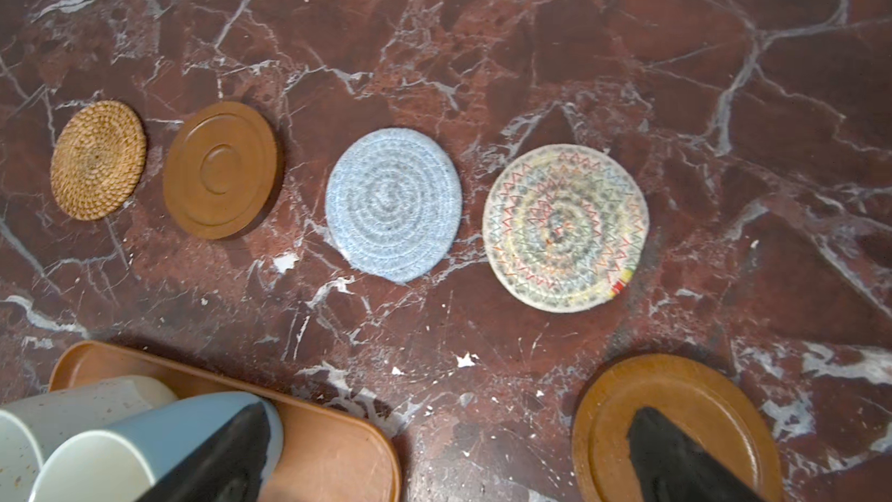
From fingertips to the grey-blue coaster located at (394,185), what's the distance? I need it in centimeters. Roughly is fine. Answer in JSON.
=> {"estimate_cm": 20}
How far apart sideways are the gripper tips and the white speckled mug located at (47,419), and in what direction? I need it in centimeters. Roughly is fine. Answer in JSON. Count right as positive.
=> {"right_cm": -22}
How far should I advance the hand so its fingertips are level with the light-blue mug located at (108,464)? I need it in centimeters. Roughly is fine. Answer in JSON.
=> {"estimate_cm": 6}
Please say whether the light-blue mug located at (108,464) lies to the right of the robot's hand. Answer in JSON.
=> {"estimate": false}
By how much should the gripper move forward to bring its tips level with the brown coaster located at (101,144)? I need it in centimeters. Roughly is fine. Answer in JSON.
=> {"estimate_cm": 27}
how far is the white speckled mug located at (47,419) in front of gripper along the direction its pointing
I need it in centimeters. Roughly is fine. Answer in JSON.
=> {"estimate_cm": 8}
